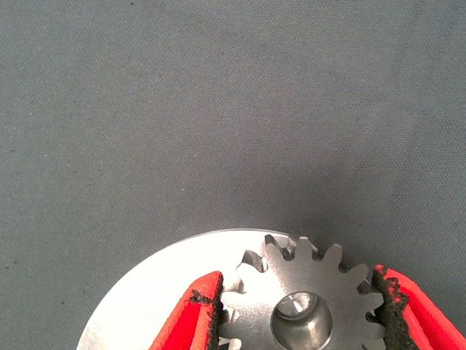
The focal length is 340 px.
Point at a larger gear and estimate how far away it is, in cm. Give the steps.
Pixel: (300, 323)
Opposite edges: (231, 319), (376, 324)
Apparent size = √((376 - 231)² + (324 - 319)²) = 145 px
Physical size ≈ 3.5 cm
Depth = focal length · physical size / apparent size = 340 · 3.5 / 145 = 8.2 cm
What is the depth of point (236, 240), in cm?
12.4
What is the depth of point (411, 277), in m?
0.138
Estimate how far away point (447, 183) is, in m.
0.142
